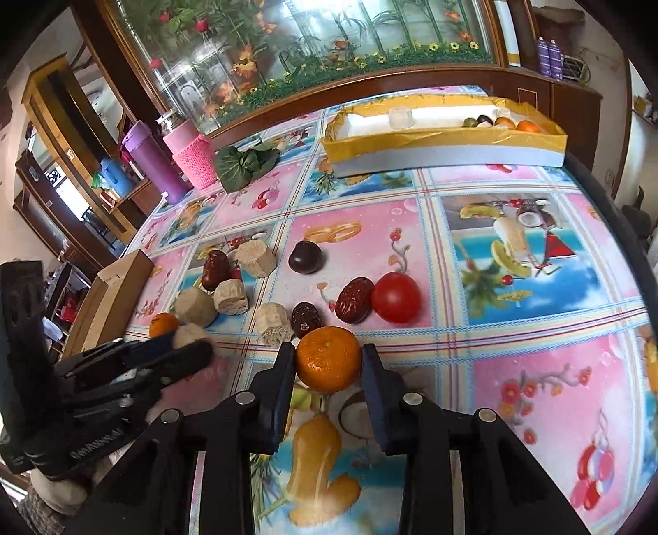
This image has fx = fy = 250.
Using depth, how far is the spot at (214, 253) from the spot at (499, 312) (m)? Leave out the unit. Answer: 0.247
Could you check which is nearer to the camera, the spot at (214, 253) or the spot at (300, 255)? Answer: spot at (300, 255)
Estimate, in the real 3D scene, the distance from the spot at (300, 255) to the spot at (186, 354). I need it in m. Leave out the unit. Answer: 0.111
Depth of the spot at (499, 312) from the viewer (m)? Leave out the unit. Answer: 0.130
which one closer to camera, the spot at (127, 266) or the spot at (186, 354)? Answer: spot at (186, 354)
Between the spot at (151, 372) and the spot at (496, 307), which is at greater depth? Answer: spot at (496, 307)
